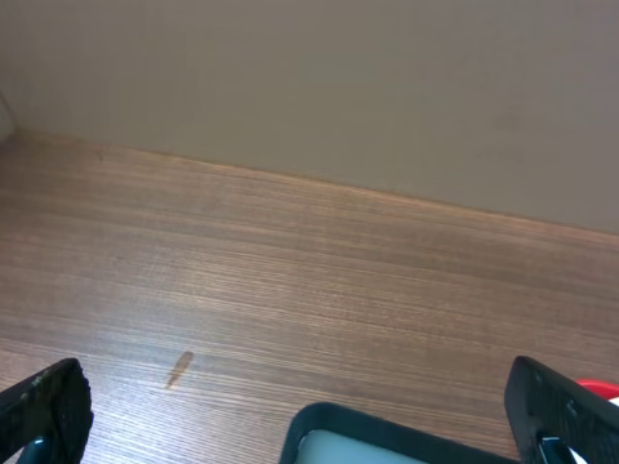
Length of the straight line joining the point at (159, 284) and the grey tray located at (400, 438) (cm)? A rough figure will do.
26 centimeters
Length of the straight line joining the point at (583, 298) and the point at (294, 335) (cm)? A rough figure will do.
28 centimeters
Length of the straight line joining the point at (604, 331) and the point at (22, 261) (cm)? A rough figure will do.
57 centimeters
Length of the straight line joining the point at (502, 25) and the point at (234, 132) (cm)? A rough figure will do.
29 centimeters
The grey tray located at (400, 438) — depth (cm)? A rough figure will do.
30 centimeters
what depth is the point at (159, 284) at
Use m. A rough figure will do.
0.40 meters
